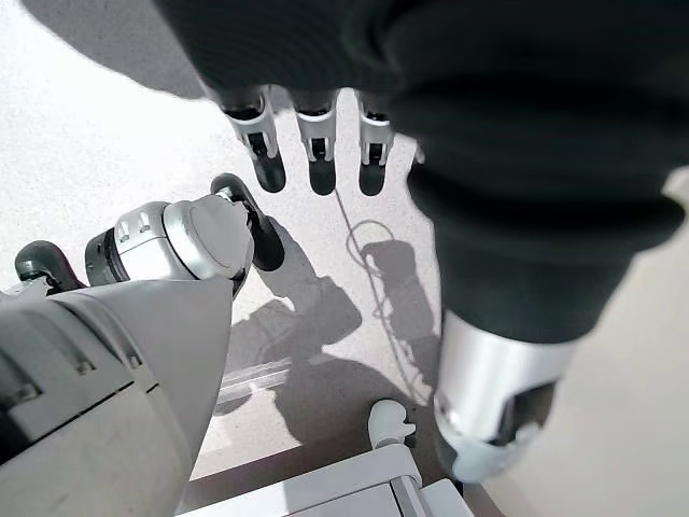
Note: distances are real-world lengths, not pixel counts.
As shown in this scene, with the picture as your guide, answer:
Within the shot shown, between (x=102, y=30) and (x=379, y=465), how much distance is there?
875mm

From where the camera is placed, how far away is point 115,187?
0.583m

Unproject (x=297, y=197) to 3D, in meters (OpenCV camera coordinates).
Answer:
(-0.077, -0.169, 0.654)

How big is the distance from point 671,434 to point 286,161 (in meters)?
0.662

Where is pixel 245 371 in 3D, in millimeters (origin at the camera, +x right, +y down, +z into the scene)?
(-202, 198, 737)

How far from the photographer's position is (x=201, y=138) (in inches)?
22.83

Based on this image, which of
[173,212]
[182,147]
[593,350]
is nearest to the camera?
[173,212]

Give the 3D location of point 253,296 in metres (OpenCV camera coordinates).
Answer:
(-0.176, 0.030, 0.696)

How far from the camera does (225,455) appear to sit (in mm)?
781

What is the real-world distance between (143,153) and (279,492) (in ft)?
2.122

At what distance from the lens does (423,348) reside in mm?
771

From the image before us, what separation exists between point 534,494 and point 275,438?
542mm

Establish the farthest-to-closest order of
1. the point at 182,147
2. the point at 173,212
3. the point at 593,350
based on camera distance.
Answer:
the point at 182,147 → the point at 593,350 → the point at 173,212

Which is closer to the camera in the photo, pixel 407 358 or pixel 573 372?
pixel 573 372

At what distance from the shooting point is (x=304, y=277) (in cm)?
69.8

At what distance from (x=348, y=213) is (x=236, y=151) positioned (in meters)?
0.237

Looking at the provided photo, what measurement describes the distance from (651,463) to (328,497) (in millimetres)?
474

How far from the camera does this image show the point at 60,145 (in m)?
0.551

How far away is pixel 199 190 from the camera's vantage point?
0.608m

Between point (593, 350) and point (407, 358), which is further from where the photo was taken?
point (407, 358)

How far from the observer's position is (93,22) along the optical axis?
0.511m

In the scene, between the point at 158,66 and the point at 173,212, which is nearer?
the point at 173,212

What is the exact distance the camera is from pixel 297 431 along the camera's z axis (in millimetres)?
784
